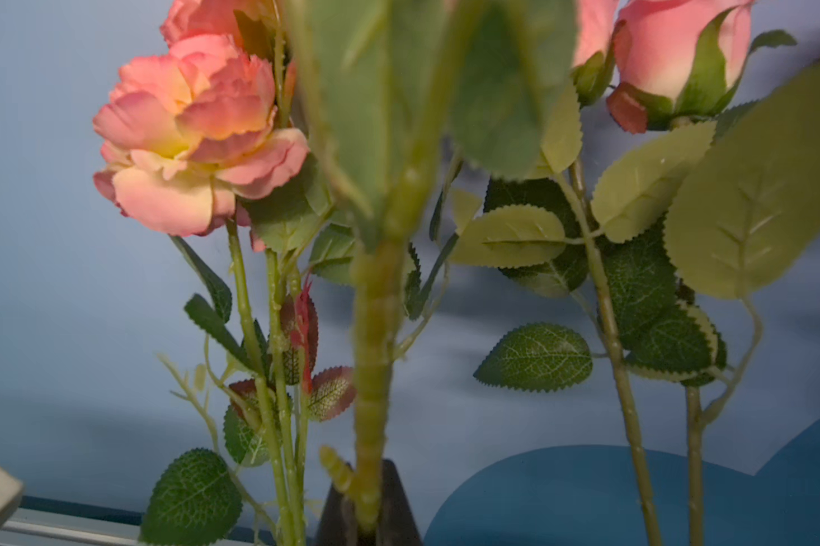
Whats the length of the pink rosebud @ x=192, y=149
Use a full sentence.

The longest measurement of the pink rosebud @ x=192, y=149 is around 70 mm.

